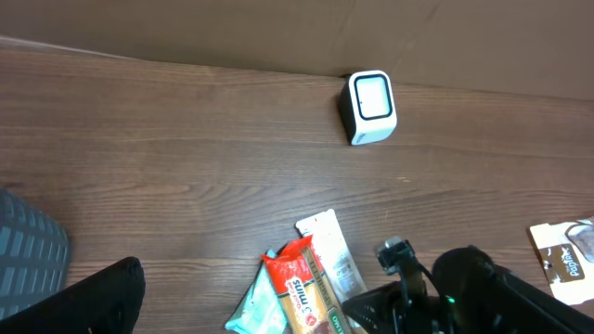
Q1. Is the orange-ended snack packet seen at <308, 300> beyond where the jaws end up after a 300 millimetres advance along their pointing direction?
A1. no

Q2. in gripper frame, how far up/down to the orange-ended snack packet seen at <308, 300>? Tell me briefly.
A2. The gripper should go 30.4 centimetres down.

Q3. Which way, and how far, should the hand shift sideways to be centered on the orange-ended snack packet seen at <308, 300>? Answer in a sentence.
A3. The lateral shift required before the jaws line up with the orange-ended snack packet seen at <308, 300> is 1.4 centimetres right.

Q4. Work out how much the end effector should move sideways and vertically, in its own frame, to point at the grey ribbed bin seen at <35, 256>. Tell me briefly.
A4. Move 31.5 centimetres left and 18.0 centimetres down.

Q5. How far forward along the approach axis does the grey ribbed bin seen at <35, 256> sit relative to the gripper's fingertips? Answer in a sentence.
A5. The fingertips would come level with the grey ribbed bin seen at <35, 256> after a forward move of 20.2 centimetres.

